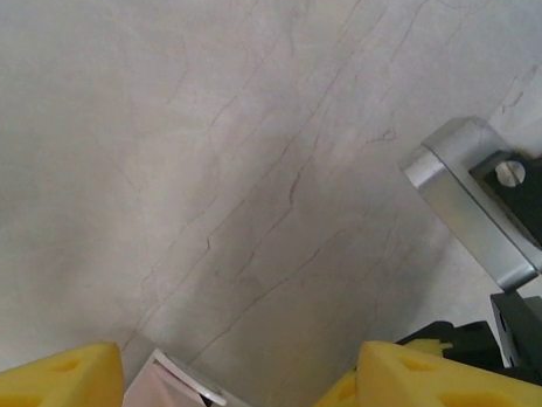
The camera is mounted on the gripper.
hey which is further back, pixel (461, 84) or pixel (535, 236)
Pixel (461, 84).
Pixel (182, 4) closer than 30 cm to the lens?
Yes.
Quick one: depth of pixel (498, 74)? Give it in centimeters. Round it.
About 23 cm.
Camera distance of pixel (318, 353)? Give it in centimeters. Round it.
About 18 cm.
